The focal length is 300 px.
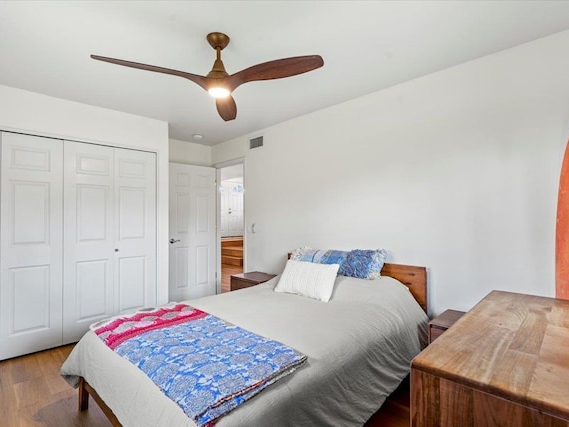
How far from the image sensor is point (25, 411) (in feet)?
6.53

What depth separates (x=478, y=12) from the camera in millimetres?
1756

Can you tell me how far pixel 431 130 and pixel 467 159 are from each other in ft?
1.26

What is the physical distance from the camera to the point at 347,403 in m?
1.52

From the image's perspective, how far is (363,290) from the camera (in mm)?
2368

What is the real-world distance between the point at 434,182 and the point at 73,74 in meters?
3.11

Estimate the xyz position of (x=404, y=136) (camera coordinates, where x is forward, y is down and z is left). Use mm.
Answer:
(2670, -685, -1070)

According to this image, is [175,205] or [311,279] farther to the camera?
[175,205]

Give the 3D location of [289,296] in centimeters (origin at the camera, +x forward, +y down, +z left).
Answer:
(251, 69, -4)

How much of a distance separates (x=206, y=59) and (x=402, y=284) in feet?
7.81

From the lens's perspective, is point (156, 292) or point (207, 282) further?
point (207, 282)

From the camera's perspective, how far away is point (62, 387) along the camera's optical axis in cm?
229

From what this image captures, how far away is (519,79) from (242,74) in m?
1.93

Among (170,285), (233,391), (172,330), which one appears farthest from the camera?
(170,285)

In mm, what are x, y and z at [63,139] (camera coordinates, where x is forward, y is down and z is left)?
(3044, -746, 2228)

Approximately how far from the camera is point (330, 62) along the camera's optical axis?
7.54 feet

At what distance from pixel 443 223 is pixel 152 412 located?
2301 millimetres

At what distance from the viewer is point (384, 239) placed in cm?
278

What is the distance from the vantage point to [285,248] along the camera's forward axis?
370cm

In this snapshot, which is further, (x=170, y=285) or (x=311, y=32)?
(x=170, y=285)

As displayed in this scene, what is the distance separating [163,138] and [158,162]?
1.00 ft

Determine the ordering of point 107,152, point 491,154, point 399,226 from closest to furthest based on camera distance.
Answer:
point 491,154, point 399,226, point 107,152

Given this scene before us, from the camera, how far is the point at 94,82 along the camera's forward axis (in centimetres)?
262
